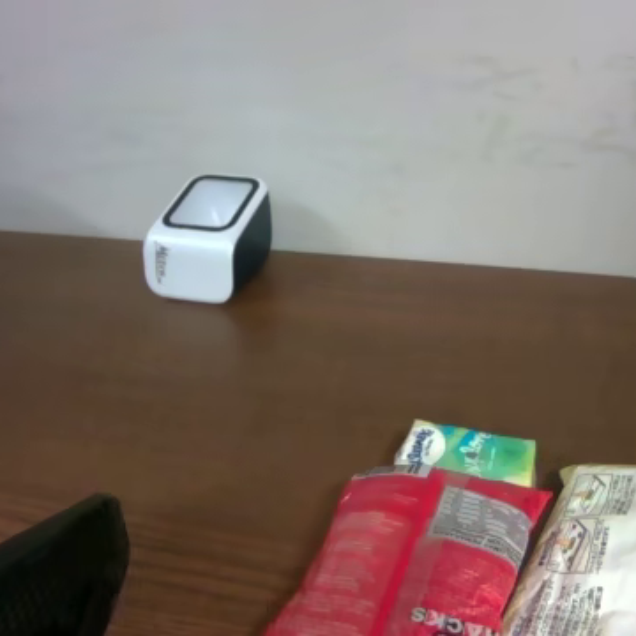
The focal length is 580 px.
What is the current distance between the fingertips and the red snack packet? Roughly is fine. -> 160mm
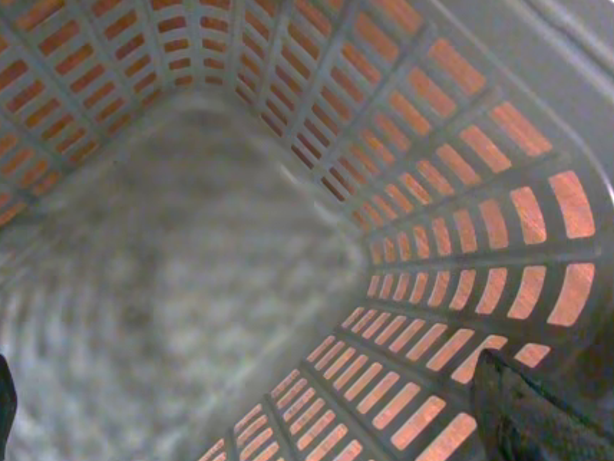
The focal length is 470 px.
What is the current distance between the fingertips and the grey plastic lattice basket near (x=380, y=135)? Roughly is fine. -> 199mm
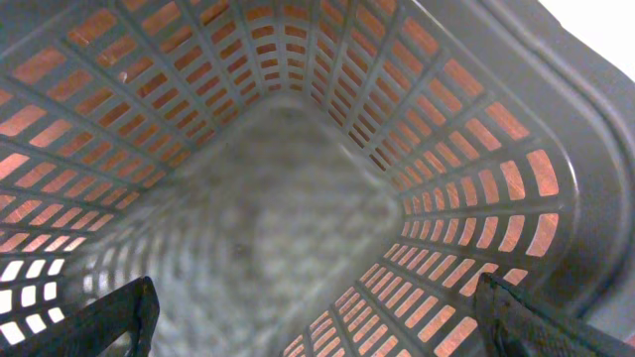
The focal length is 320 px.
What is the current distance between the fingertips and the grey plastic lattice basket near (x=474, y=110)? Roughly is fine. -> 155mm
